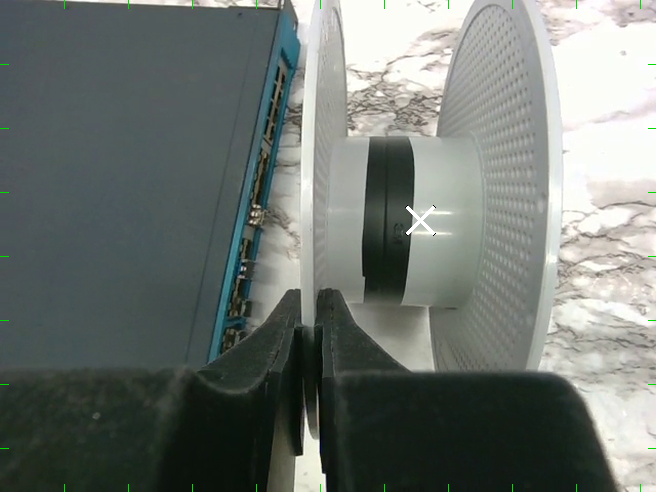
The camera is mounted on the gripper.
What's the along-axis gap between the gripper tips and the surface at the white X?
Roughly 33 millimetres ahead of the tips.
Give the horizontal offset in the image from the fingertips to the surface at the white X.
Probably 43 millimetres to the right.
